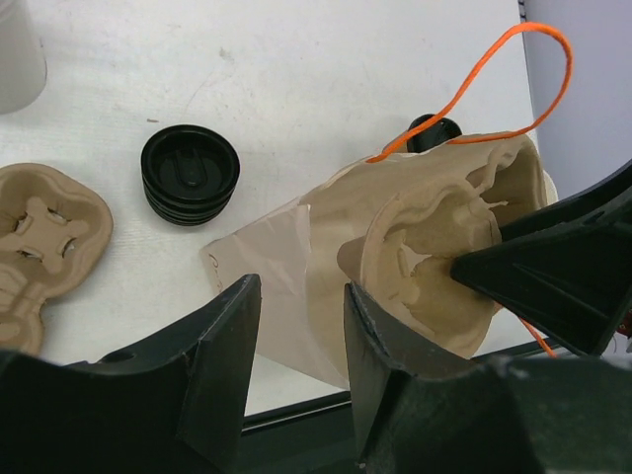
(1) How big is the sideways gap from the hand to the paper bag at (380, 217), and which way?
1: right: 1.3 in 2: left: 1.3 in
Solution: 1: right: 1.3 in
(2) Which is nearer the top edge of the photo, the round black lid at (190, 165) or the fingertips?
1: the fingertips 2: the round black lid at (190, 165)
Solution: 2: the round black lid at (190, 165)
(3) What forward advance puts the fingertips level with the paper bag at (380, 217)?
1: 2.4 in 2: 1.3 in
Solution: 2: 1.3 in
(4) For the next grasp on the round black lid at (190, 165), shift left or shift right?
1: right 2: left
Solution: 2: left
